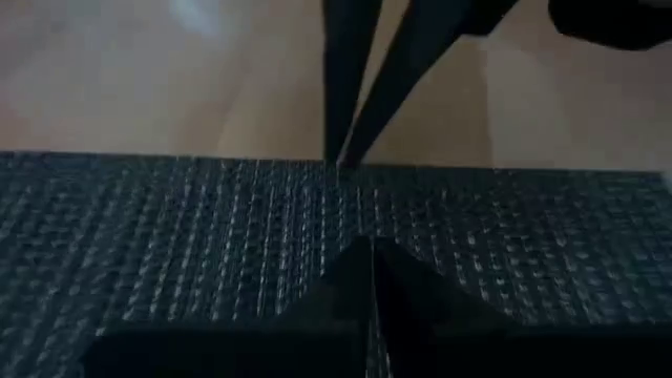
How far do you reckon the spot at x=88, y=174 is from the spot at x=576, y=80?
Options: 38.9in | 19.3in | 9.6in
9.6in
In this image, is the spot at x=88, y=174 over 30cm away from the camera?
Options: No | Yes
No
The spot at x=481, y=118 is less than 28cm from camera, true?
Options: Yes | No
Yes
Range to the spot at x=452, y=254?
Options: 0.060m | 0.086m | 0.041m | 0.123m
0.123m
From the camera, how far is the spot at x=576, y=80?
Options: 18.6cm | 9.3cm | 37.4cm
18.6cm
